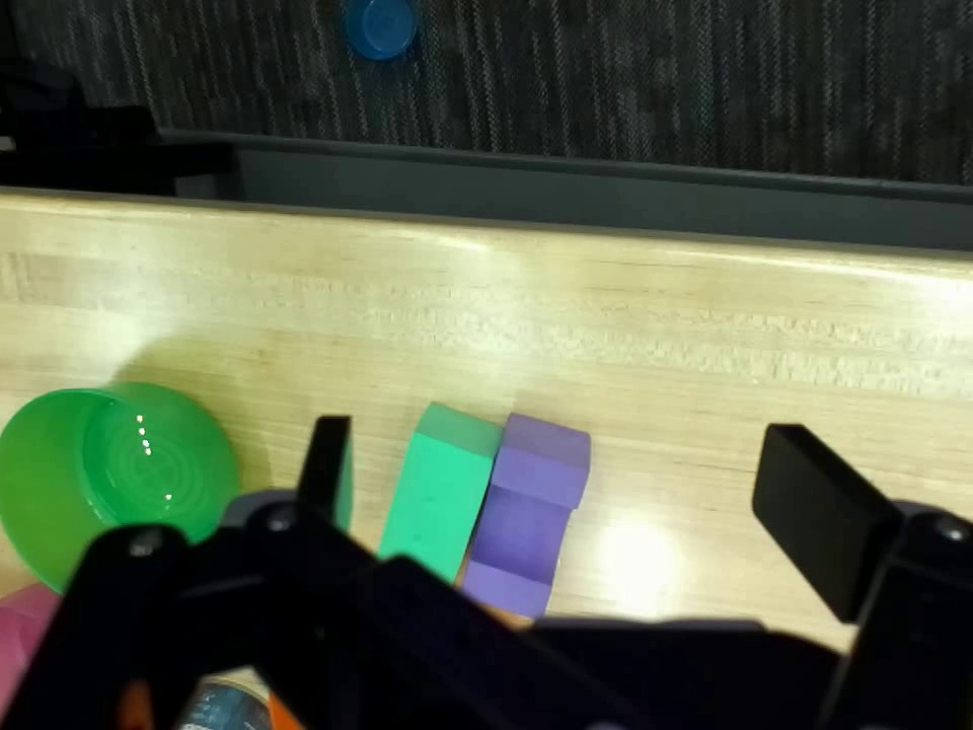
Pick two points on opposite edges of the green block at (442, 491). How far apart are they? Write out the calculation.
True span ≈ 3.6 cm
Opposite edges: (399, 477), (481, 504)
Apparent span = √((481 − 399)² + (504 − 477)²) = 86 px
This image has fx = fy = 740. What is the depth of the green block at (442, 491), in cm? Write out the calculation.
Distance from the camera = focal length × true span / apparent span = 740 × 3.6 / 86 = 31.0 cm
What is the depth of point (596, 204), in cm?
124.1
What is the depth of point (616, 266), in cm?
30.6
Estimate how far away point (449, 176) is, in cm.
127.8
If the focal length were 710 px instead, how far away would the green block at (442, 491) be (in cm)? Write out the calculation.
Distance from the camera = focal length × true span / apparent span = 710 × 3.6 / 86 = 29.7 cm
